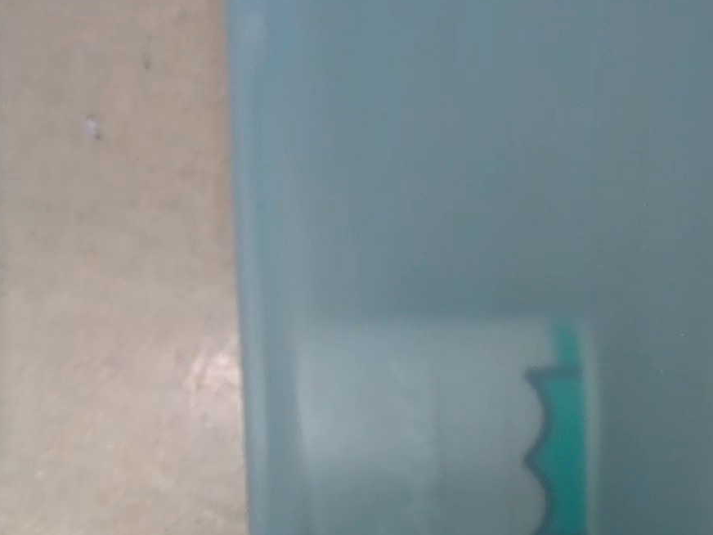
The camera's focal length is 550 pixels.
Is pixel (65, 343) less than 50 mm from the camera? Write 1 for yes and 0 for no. 0
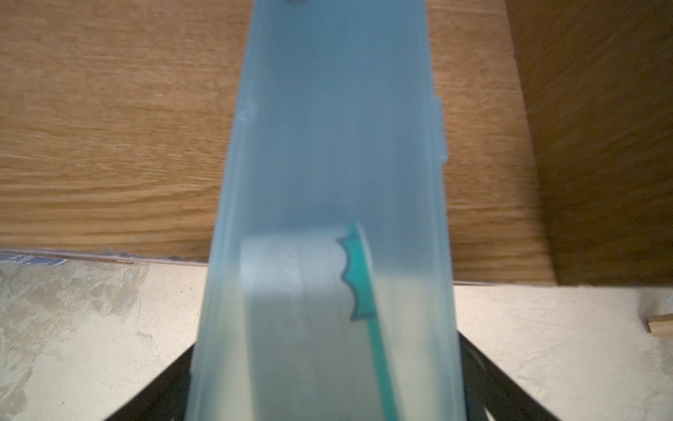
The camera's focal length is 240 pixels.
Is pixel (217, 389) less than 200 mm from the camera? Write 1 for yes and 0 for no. 1
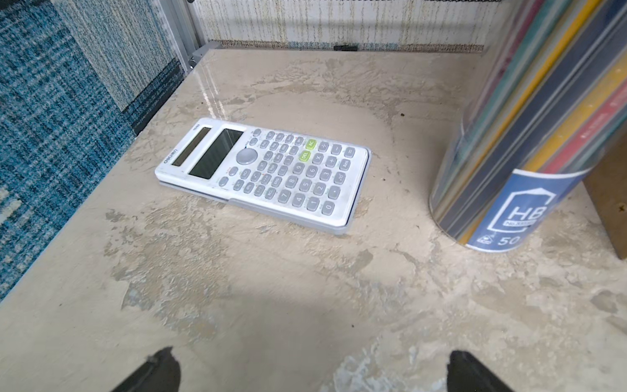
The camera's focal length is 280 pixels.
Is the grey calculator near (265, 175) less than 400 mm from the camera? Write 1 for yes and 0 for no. 1
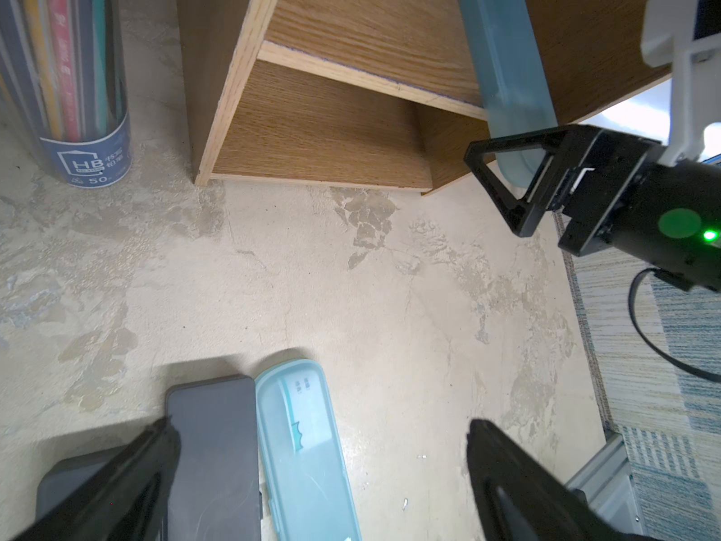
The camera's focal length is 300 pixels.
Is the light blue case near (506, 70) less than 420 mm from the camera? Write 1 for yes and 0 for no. 1
